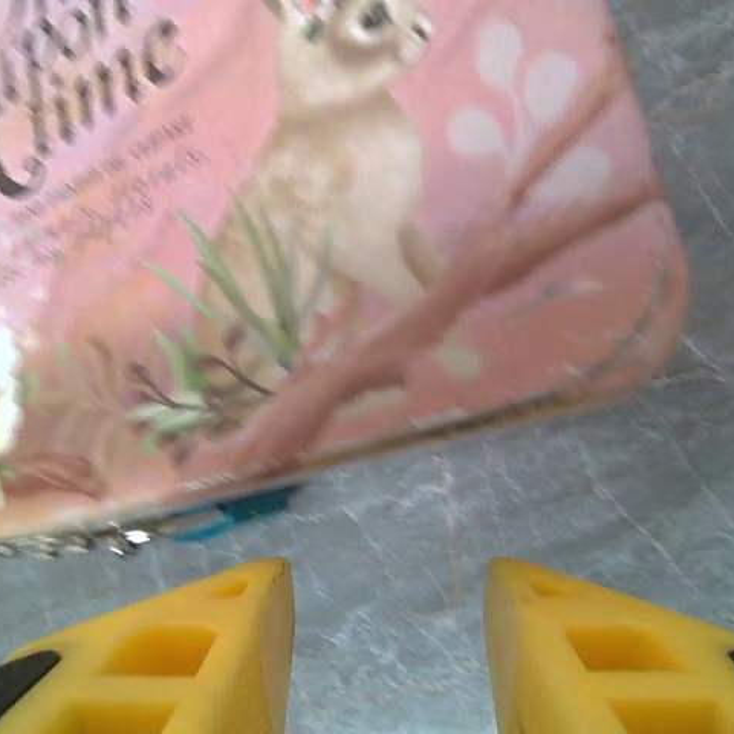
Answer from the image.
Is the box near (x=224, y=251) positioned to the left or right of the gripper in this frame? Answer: left
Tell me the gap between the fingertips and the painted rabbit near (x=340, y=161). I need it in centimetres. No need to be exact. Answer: 6 centimetres
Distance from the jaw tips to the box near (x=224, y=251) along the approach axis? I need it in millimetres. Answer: 20 millimetres
